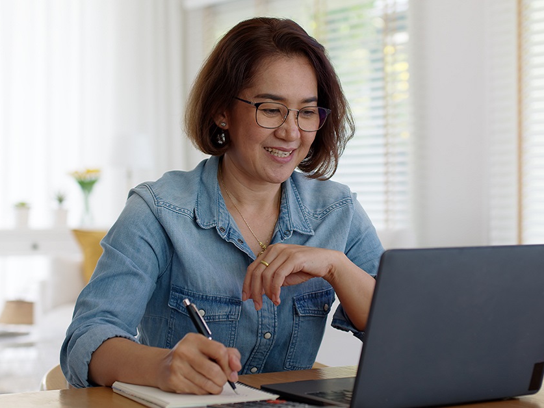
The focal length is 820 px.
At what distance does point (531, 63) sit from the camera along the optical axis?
12.3 feet

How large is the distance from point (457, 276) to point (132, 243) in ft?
2.05

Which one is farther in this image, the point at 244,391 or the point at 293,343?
the point at 293,343

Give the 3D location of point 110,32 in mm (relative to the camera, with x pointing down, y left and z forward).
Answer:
(-1088, 1024, 5235)

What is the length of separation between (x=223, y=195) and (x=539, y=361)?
2.27ft

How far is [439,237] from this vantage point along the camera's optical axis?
4.08 metres

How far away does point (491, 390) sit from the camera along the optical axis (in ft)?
3.22

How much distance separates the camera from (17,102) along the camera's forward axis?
4832mm

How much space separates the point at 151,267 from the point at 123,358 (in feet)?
0.89

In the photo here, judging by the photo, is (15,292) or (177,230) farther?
(15,292)

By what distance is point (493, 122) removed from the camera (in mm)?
3879

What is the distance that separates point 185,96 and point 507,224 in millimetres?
2477

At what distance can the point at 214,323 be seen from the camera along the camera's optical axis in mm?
1385

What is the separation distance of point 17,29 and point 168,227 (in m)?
3.86

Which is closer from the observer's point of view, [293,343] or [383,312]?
[383,312]

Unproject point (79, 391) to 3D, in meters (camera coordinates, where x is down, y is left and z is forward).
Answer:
(0.24, 0.25, 1.07)

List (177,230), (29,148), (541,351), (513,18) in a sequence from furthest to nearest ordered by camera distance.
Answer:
1. (29,148)
2. (513,18)
3. (177,230)
4. (541,351)

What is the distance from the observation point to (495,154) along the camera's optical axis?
12.7 feet

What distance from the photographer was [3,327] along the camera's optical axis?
4.61 meters

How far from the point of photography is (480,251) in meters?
0.90

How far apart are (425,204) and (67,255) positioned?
74.0 inches

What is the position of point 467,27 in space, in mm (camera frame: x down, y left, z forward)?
(-842, -934, 3908)

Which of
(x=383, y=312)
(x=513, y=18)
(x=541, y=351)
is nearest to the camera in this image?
(x=383, y=312)
